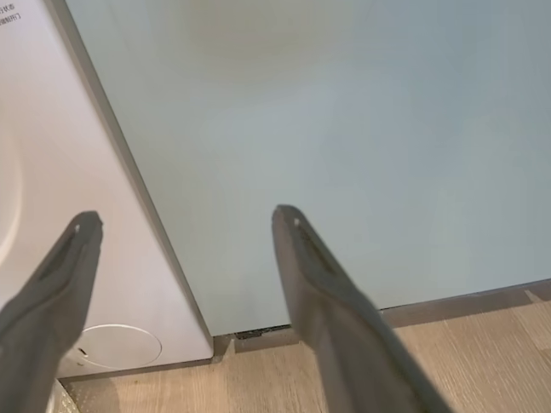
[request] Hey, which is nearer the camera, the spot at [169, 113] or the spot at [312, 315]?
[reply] the spot at [312, 315]
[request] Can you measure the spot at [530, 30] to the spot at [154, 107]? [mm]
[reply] 270 mm
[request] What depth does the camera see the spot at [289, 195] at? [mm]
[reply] 377 mm
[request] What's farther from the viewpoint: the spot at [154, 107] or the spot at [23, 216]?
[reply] the spot at [23, 216]
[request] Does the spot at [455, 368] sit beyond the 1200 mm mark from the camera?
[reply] nope
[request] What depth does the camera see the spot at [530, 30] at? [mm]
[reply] 311 mm
